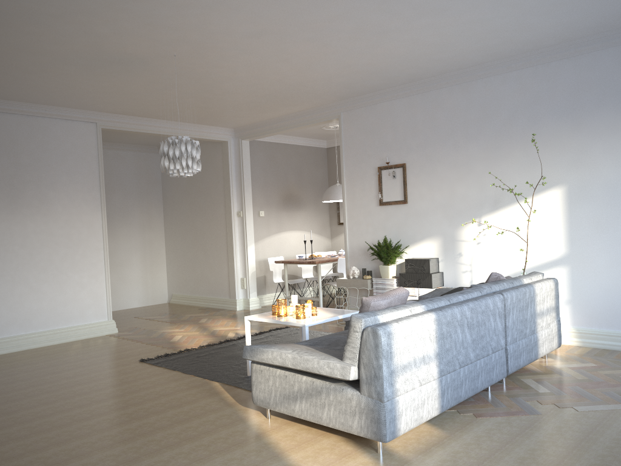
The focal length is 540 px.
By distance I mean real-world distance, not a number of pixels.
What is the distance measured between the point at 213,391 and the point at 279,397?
1.04 metres

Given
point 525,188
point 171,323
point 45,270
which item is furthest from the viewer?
point 171,323

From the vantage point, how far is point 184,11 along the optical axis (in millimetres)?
3787

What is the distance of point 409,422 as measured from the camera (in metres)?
2.91

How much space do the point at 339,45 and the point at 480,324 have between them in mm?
2654

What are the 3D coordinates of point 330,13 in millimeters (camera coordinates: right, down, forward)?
(150, -1676, 3958)

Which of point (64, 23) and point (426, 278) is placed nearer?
point (64, 23)

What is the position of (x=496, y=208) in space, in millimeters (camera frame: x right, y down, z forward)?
(1906, -339, 5514)

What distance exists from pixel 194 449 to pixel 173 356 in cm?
244

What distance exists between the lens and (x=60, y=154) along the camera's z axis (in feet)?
21.1

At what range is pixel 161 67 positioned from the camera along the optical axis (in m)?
5.02

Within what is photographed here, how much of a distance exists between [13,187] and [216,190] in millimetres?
3103

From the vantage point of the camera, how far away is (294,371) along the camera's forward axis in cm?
325

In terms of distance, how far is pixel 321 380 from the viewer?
308 centimetres

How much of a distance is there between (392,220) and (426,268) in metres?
0.80

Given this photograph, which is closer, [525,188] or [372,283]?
[525,188]

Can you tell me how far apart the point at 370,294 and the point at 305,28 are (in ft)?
11.4

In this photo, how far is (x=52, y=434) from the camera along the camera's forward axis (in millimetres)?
3385

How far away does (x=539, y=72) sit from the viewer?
5148 mm

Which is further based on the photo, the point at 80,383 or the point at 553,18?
the point at 80,383

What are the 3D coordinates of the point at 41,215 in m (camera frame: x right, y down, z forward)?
(-3.14, -0.31, 6.27)

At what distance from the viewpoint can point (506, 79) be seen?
5368 millimetres

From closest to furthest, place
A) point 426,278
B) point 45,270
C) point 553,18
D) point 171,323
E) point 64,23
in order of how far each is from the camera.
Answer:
point 64,23
point 553,18
point 426,278
point 45,270
point 171,323
